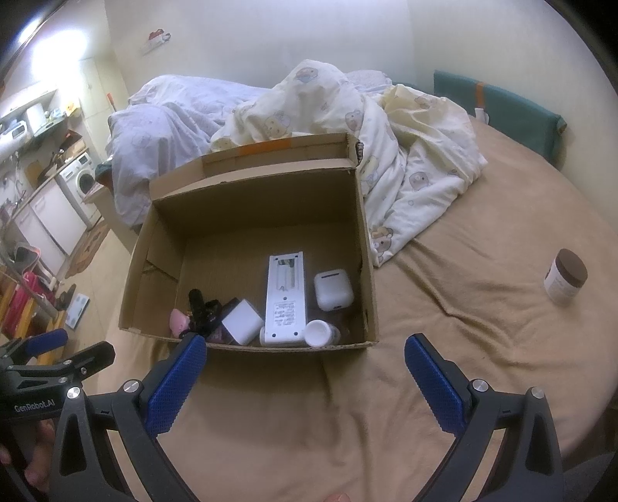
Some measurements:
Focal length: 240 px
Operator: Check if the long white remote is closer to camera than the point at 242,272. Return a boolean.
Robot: true
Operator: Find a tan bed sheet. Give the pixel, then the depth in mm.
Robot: 444,348, 221 millimeters
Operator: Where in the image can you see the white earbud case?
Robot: 333,290
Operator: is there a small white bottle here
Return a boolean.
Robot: true
